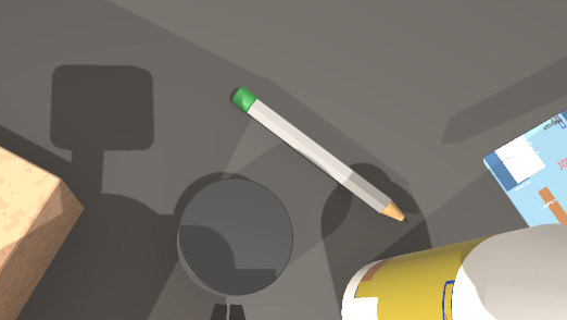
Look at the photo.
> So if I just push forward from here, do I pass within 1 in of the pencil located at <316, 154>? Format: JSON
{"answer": false}
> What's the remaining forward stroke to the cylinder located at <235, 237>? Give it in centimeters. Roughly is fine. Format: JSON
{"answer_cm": 7}
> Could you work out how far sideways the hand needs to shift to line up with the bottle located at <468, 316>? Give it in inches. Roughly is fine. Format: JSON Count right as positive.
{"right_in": 3}
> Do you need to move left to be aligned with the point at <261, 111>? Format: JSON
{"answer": false}
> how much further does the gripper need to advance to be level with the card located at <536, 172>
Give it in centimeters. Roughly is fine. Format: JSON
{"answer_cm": 13}
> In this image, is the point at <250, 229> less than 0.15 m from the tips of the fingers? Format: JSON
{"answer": true}
